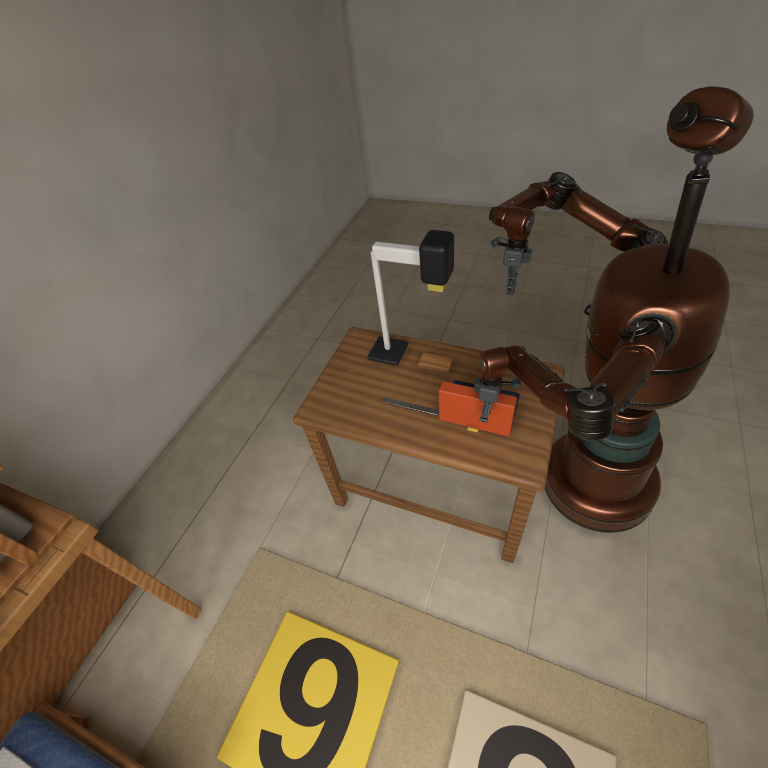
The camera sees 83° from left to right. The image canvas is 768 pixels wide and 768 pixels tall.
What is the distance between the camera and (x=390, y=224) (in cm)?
431.7

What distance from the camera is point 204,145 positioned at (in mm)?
2567

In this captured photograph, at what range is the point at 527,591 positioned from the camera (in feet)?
6.524

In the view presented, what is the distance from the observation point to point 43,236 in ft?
6.165

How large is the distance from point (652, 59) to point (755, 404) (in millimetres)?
2520

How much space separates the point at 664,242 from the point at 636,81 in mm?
2641

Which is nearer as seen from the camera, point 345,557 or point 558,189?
point 558,189

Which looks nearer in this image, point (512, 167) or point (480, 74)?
point (480, 74)

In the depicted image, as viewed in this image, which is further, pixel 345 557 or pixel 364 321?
pixel 364 321

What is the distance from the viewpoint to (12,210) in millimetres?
1756

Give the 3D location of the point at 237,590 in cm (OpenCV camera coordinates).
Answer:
(-71.4, 100.6, 211.9)

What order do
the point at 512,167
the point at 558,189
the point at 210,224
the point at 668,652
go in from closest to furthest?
1. the point at 558,189
2. the point at 668,652
3. the point at 210,224
4. the point at 512,167

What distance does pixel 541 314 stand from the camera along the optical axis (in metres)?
3.208

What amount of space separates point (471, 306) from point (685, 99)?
2344mm

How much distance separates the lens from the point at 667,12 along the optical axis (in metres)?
2.912

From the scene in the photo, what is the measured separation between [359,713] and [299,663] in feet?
1.045

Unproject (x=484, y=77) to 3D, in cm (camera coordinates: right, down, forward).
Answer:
(82.2, -250.8, 355.8)

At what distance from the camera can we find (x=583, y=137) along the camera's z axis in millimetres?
3609

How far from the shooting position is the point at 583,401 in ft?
3.379

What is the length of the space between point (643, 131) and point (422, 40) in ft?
6.271

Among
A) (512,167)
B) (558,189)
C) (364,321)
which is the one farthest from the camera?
(512,167)

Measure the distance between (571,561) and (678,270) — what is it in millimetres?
1398

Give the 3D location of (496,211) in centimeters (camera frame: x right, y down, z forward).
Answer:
(36.8, -56.4, 142.2)
